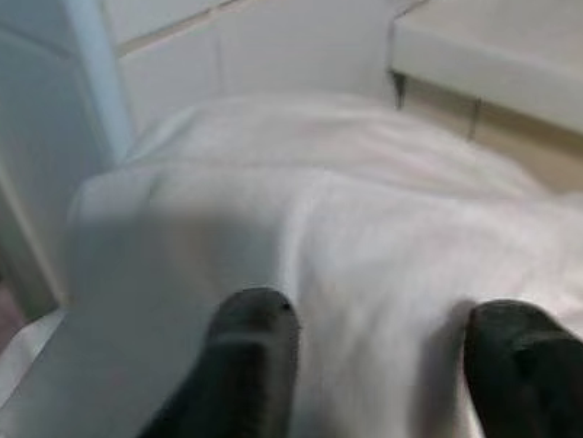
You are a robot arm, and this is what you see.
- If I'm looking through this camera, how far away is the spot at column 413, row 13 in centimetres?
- 40.6 cm
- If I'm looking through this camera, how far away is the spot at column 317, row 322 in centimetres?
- 11.4 cm
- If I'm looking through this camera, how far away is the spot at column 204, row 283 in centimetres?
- 13.6 cm
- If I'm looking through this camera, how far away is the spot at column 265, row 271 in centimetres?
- 12.4 cm
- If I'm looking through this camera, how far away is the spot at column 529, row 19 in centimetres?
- 39.5 cm
